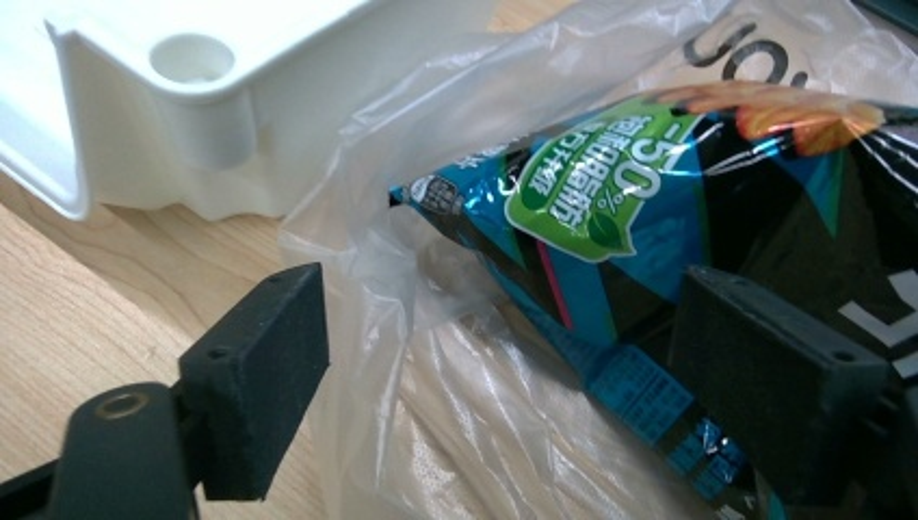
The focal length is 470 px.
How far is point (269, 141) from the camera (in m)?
0.13
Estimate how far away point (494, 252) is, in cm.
14.0
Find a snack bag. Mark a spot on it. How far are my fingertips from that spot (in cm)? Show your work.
Where the fingertips would meet: at (495, 287), depth ~ 11.2 cm
Snack bag: at (743, 178), depth ~ 10.8 cm
Ahead = object depth - fingertip depth = 10.8 - 11.2 = -0.4 cm
Right of the fingertips ~ 5.7 cm
Down from the fingertips ~ -2.5 cm
Distance = sqrt(ahead**2 + right**2 + down**2) = sqrt((-0.4)**2 + 5.7**2 + (-2.5)**2) = 6.2 cm
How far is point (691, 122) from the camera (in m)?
0.12
